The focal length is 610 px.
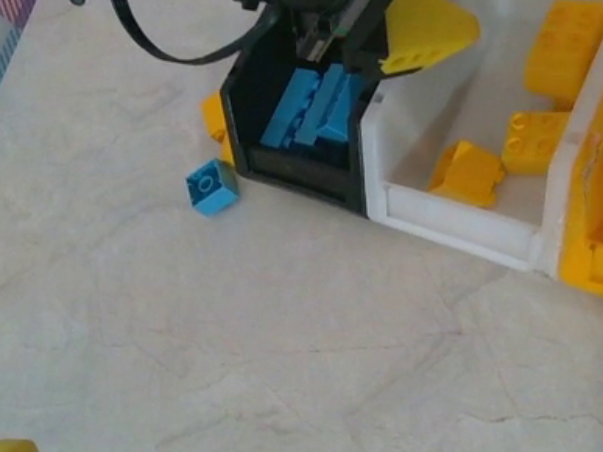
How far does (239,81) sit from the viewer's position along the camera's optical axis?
421 mm

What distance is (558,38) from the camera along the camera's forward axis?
1.124 feet

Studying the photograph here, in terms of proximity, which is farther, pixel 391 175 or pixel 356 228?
pixel 356 228

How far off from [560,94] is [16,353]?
499mm

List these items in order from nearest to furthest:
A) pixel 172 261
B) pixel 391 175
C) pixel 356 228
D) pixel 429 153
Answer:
pixel 391 175
pixel 429 153
pixel 356 228
pixel 172 261

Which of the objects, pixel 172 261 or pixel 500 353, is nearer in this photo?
pixel 500 353

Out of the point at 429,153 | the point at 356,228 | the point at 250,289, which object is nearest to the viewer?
the point at 429,153

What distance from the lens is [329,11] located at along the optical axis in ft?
0.885

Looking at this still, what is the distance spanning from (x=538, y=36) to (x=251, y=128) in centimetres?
19.9

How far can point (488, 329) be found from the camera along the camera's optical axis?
1.130 ft

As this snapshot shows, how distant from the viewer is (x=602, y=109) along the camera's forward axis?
27.6cm

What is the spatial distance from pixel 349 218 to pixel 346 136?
0.063 m

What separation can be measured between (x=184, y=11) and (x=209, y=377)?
14.69 inches

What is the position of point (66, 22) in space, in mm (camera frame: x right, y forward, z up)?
(-276, 739, 239)

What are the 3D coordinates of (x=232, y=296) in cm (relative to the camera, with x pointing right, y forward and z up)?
(-5.0, 45.3, -5.2)

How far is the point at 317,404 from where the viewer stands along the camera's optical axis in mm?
385

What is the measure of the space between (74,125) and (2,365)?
24.7 centimetres

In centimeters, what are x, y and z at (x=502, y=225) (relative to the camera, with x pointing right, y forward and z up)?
(10.5, 31.4, 0.0)

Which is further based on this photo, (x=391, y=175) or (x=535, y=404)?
(x=391, y=175)

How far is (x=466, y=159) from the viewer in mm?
359

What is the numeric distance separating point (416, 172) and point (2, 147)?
52.4 centimetres

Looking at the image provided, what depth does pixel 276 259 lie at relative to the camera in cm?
44.4

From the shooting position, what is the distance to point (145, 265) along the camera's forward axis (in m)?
0.514
